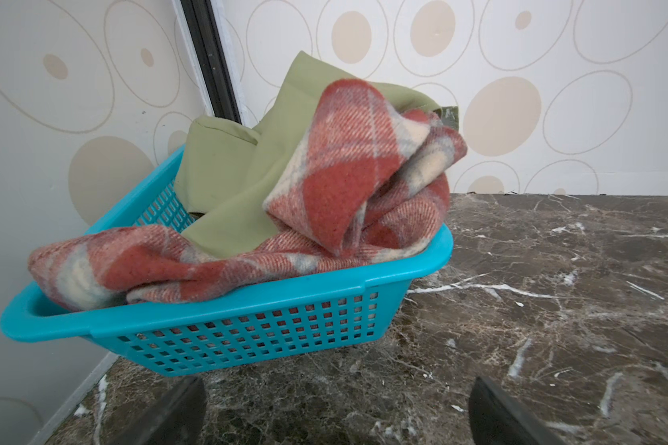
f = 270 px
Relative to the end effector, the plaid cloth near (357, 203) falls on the right.
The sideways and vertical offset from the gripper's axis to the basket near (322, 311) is 0.8 cm left and 2.8 cm down.
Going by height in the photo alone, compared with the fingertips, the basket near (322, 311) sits higher.
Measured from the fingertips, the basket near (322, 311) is 7.9 cm away.
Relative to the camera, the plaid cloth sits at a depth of 12.3 cm.
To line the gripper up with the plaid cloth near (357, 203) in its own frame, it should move 1.1 cm right and 4.6 cm up.
